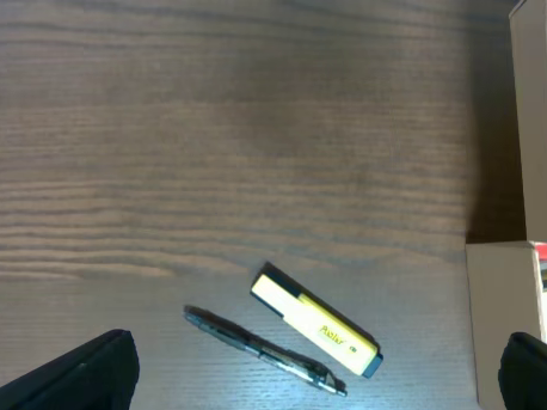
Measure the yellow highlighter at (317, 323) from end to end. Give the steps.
True span ≈ 11.6 cm
Edges: (258, 277), (376, 368)
Apparent span = √((376 - 258)² + (368 - 277)²) = 149 px
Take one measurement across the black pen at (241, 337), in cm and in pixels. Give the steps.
True span ≈ 14.4 cm
Edges: (184, 309), (344, 388)
Apparent span = √((344 - 184)² + (388 - 309)²) = 178 px
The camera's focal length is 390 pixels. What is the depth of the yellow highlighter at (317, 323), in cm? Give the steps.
Depth = focal length · true span / apparent span = 390 · 11.6 / 149 = 30.4 cm
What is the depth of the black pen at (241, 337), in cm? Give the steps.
Depth = focal length · true span / apparent span = 390 · 14.4 / 178 = 31.6 cm
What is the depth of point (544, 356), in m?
0.080
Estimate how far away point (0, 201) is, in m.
0.313
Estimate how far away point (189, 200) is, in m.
0.318
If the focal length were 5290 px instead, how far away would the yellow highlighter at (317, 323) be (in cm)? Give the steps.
Depth = focal length · true span / apparent span = 5290 · 11.6 / 149 = 411.8 cm
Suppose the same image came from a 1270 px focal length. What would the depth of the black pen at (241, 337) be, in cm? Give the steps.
Depth = focal length · true span / apparent span = 1270 · 14.4 / 178 = 102.7 cm
